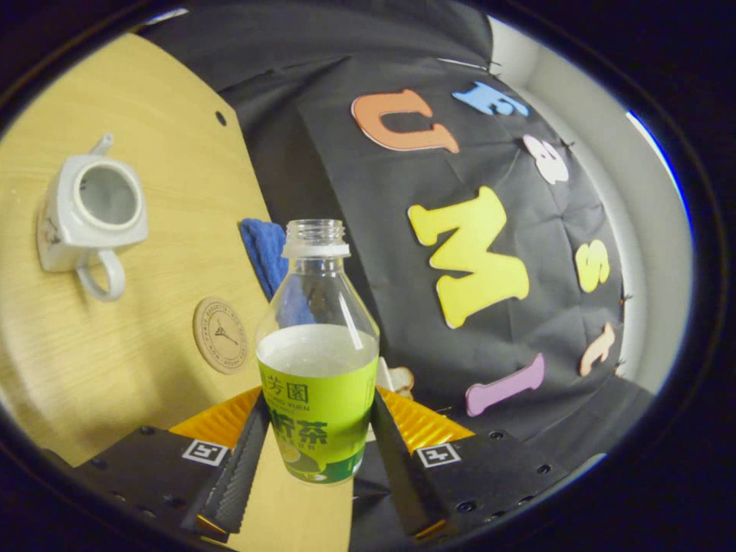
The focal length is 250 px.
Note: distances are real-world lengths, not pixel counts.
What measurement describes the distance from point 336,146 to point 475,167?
17.80 inches

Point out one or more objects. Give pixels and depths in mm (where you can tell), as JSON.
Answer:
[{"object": "tabletop", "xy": [60, 368]}, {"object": "round coaster", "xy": [221, 336]}, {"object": "teapot", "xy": [91, 214]}, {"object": "blue cloth", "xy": [262, 249], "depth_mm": 376}, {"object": "water bottle", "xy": [317, 360]}]

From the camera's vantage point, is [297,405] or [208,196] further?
[208,196]

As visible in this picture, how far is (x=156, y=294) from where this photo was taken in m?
0.169

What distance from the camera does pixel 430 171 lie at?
2.195ft

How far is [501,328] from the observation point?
63.4cm

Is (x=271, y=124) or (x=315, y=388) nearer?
(x=315, y=388)

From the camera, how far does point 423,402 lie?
1.998 feet

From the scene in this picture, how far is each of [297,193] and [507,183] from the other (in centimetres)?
68.2

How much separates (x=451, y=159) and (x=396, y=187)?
0.801ft

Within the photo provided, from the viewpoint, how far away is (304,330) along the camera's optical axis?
105mm

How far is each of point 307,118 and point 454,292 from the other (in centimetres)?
75.3

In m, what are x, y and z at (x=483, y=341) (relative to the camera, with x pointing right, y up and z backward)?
(0.335, -0.203, -0.625)

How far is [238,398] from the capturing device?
4.21 inches

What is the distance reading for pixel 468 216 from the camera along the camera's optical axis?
0.659m

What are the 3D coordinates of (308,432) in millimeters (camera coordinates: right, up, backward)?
(-26, -90, -100)

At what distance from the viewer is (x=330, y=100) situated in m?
0.647

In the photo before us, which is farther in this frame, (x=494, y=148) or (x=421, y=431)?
(x=494, y=148)
